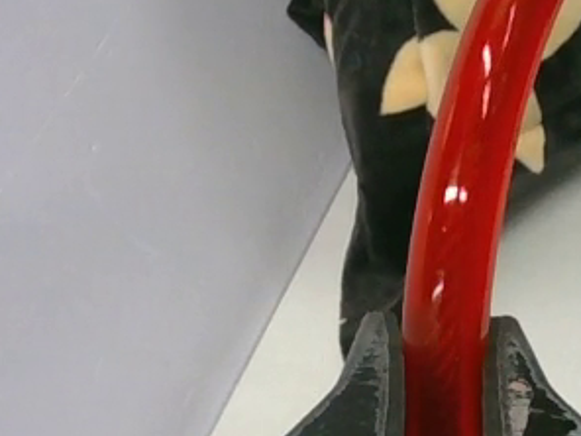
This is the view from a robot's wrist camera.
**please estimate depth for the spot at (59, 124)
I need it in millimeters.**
Approximately 702 mm.

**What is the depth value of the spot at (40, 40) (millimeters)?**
Looks like 693 mm.

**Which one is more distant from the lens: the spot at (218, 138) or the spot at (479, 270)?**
I'd go with the spot at (218, 138).

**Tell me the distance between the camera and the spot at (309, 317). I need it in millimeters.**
It's about 727 mm away.

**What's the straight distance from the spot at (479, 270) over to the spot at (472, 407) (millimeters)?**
Roughly 25 mm in a straight line.

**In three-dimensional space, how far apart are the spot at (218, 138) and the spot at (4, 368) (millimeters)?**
I'd say 252 mm.

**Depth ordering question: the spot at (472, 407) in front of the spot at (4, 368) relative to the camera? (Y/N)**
Y

